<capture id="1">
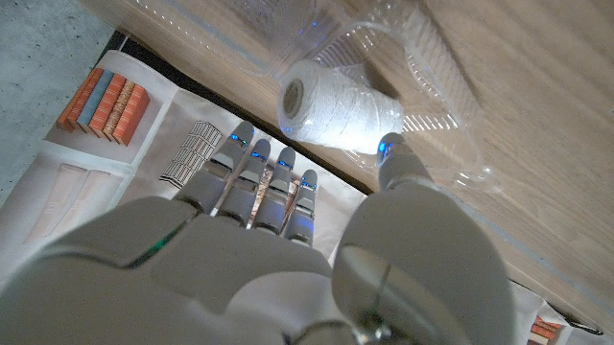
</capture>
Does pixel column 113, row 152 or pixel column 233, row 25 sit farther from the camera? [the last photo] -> pixel column 113, row 152
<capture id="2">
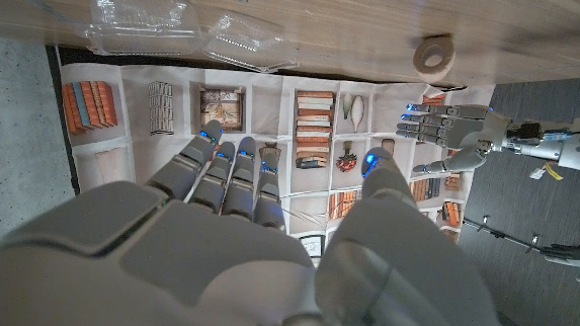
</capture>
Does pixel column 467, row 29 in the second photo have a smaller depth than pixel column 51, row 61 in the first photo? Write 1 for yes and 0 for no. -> 1
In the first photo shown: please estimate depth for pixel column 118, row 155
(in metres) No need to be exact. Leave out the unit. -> 0.41
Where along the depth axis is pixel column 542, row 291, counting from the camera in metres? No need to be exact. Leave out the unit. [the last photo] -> 1.60
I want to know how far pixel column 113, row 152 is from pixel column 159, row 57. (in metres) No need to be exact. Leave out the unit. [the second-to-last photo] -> 0.21
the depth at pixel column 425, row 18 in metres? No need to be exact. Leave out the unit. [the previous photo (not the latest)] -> 0.12
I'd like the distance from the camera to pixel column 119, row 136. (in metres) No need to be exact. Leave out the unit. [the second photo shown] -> 0.61
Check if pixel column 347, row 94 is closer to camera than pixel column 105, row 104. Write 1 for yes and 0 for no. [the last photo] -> 0
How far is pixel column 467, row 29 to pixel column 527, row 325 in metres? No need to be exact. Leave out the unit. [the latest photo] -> 2.28
